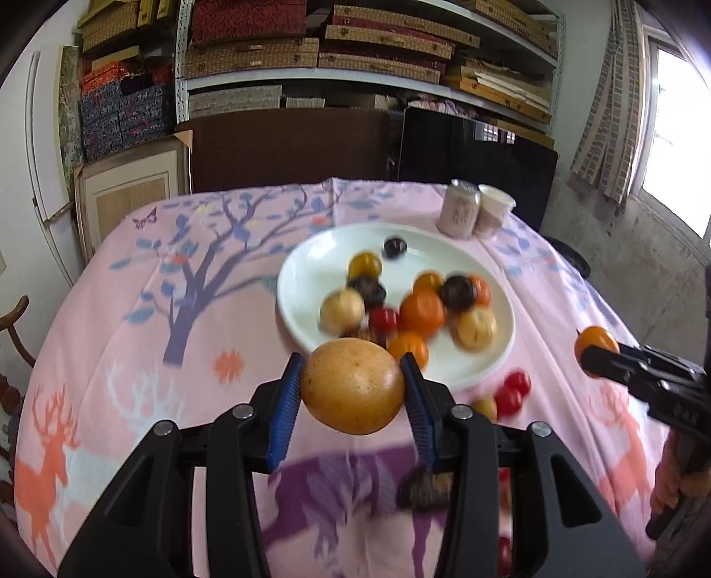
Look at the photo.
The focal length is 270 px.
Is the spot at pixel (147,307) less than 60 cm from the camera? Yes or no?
yes
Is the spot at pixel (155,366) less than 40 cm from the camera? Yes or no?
yes
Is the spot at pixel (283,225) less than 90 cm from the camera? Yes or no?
yes
